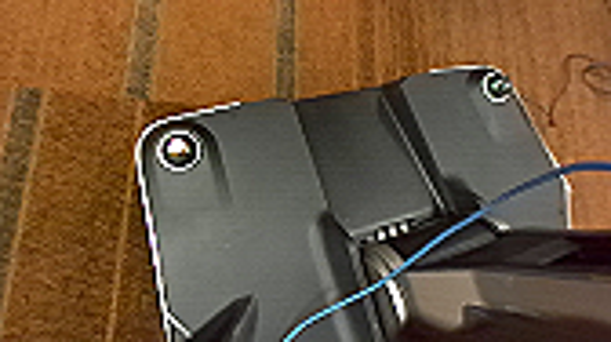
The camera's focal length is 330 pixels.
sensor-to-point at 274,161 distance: 45.8 cm.
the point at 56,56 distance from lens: 65.4 cm.
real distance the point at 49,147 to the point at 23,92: 15.8 cm.
